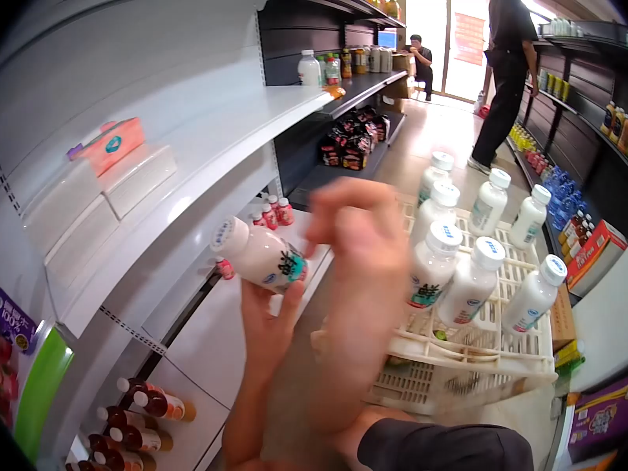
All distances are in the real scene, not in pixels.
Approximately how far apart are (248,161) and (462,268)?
2.660 ft

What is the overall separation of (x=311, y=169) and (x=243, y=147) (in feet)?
3.392

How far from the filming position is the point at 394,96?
2005mm

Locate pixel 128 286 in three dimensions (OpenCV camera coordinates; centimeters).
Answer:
(-50.6, 14.0, 50.6)

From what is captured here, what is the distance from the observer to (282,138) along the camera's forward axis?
3.982 feet

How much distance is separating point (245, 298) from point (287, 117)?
0.401 meters

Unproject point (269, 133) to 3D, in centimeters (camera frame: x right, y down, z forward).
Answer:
(-9.0, -20.1, 44.4)

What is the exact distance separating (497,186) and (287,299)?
381mm

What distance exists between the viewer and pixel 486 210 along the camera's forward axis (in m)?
0.336

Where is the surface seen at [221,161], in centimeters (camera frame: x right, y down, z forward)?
(-15.5, -12.4, 37.0)

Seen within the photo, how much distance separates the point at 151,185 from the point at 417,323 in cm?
44.9

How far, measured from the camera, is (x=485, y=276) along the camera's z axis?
226mm

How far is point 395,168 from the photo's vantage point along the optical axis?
3.152 m

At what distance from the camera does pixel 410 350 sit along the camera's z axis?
0.261 m

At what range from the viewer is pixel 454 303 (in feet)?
0.820

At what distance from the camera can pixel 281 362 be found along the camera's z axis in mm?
259

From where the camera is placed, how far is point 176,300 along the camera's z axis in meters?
0.837
